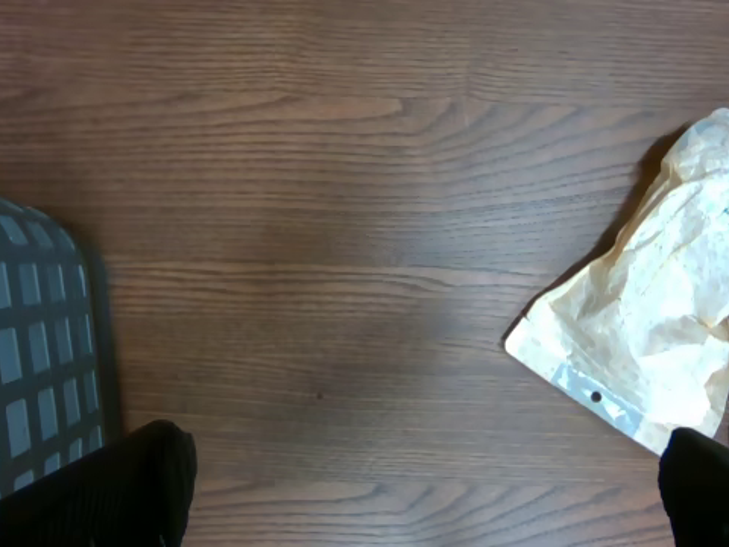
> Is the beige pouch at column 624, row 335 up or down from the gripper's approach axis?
down
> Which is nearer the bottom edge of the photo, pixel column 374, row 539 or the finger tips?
pixel column 374, row 539
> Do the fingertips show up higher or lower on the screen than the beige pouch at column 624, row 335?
lower
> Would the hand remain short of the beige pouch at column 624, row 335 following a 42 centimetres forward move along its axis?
nope
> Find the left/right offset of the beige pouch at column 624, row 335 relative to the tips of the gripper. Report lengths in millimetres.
136 millimetres to the right
